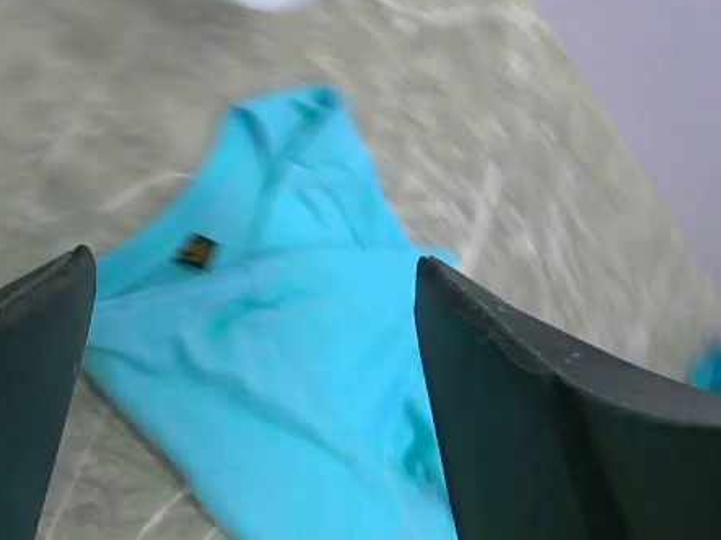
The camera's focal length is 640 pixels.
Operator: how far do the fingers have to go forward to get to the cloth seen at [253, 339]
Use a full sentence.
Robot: Along the tool axis, the cloth seen at [253, 339] sits beyond the tool tip by 0.072 m.
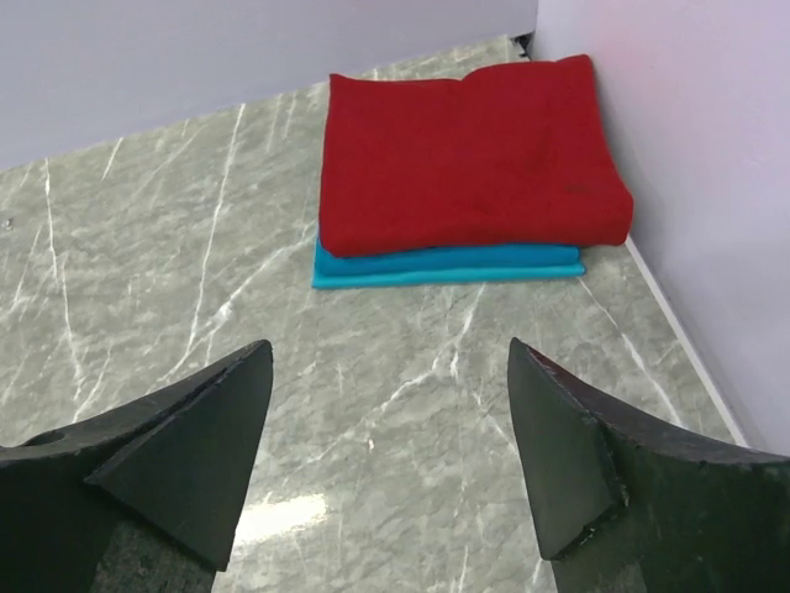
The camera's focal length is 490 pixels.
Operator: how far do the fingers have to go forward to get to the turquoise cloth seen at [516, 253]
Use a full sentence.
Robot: Along the tool axis, the turquoise cloth seen at [516, 253] sits beyond the tool tip by 0.203 m.
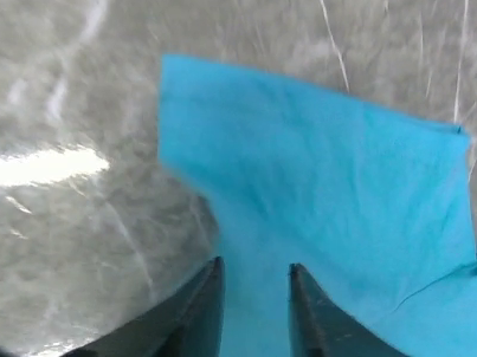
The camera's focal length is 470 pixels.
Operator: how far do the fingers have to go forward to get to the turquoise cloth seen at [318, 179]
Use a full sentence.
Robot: Along the tool axis, the turquoise cloth seen at [318, 179] sits beyond the tool tip by 0.086 m.
